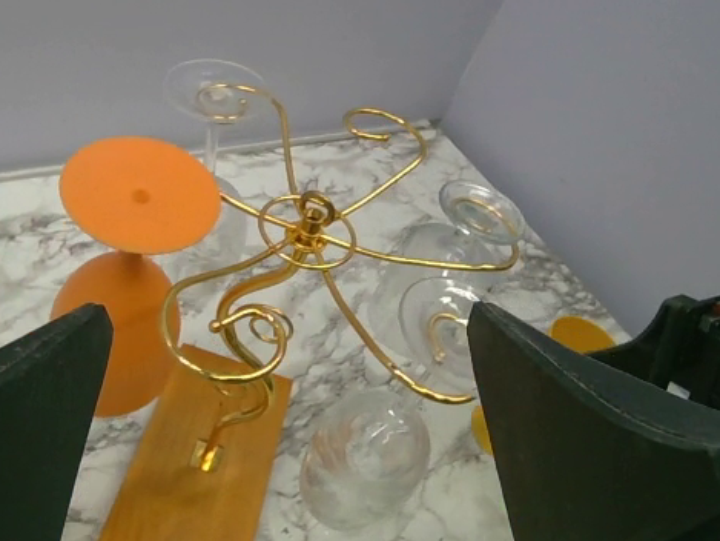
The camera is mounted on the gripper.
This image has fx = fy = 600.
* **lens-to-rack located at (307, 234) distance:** 330 mm
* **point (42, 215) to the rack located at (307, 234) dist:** 480 mm
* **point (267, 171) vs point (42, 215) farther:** point (267, 171)
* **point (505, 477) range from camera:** 128 mm
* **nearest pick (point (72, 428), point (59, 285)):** point (72, 428)
